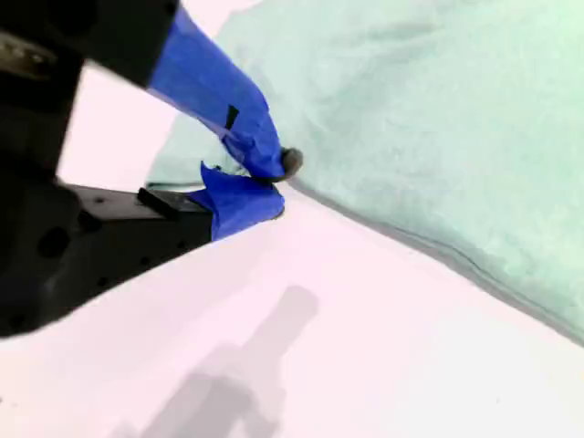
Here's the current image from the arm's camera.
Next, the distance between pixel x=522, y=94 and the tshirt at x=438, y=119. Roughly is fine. Roughly 0.03 m.
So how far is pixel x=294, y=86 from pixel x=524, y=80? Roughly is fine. Straight line: 0.11 m.
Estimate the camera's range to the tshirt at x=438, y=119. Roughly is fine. Roughly 0.15 m.
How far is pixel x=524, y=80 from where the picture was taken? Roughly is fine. 0.15 m or so.
